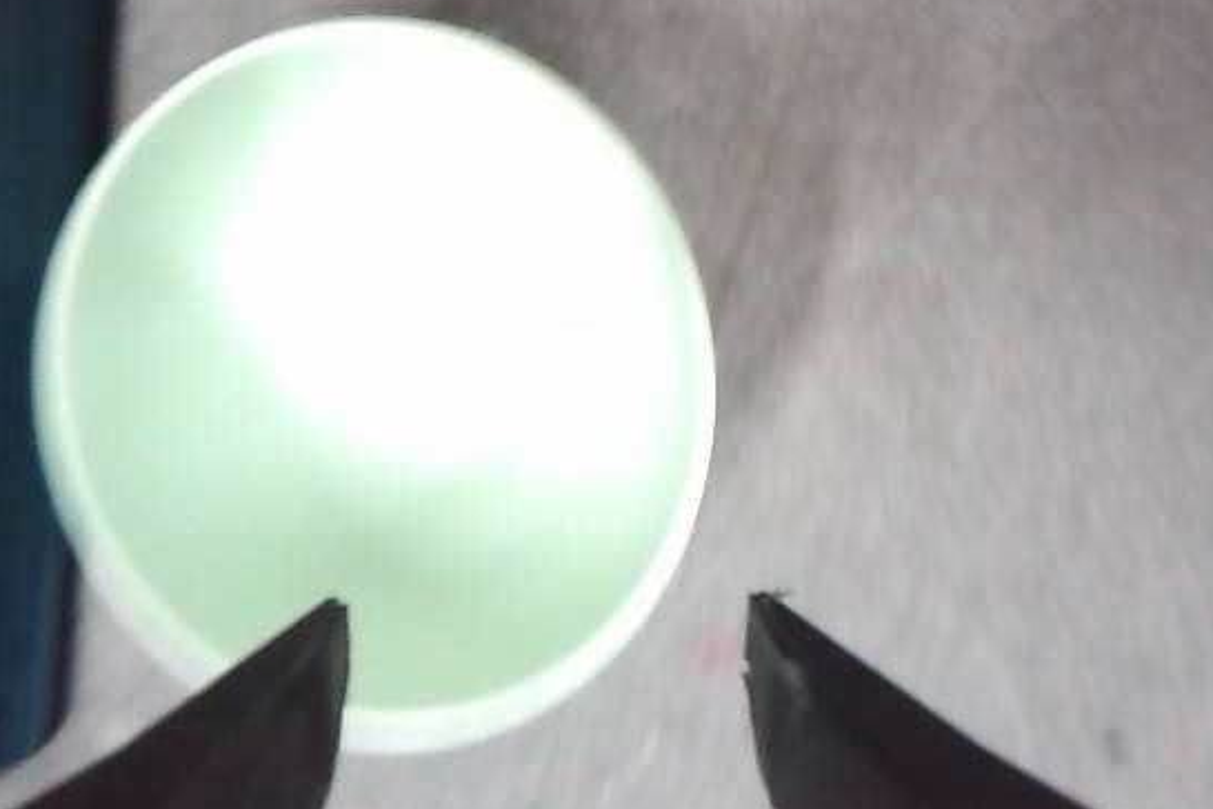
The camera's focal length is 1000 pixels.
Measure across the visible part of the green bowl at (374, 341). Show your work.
Actual span ≈ 14.0 cm
Edge pixels: (59, 244), (695, 508)
Span in pixels = √((695 - 59)² + (508 - 244)²) = 689 px
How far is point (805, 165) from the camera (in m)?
0.23
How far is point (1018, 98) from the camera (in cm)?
21.6
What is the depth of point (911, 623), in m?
0.23
